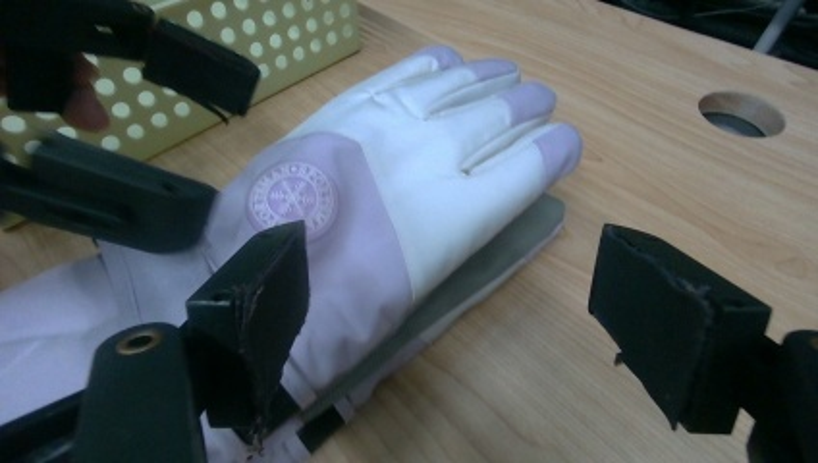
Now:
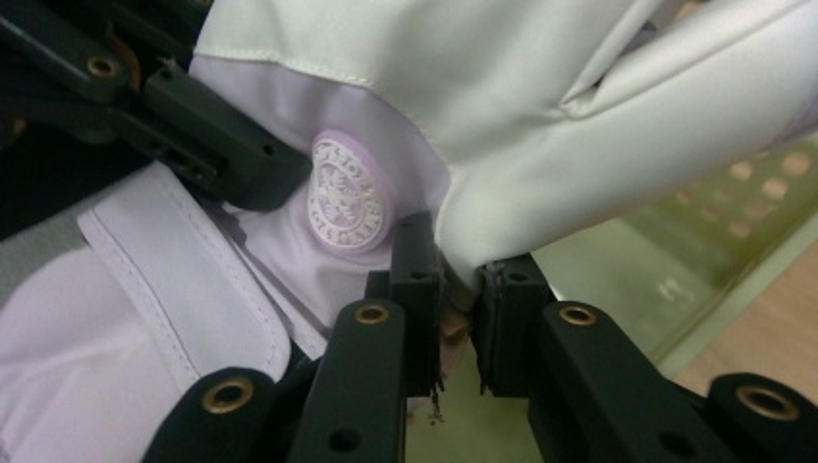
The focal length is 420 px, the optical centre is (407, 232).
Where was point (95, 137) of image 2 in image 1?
moved
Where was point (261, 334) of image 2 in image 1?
out of view
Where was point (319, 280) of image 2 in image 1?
out of view
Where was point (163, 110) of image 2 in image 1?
moved
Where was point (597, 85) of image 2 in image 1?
out of view
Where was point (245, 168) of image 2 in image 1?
moved
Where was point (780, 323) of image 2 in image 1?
[367, 70]
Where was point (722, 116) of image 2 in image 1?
out of view
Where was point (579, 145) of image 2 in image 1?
out of view
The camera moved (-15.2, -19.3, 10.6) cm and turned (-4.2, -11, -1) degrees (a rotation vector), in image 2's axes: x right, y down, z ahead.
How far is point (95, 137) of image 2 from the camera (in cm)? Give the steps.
Same point in image 1: it moved, so can't triangulate
Estimated depth ≈ 9.2 cm
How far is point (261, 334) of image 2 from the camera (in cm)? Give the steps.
Same point in image 1: out of view, so can't triangulate
Estimated depth ≈ 10.2 cm
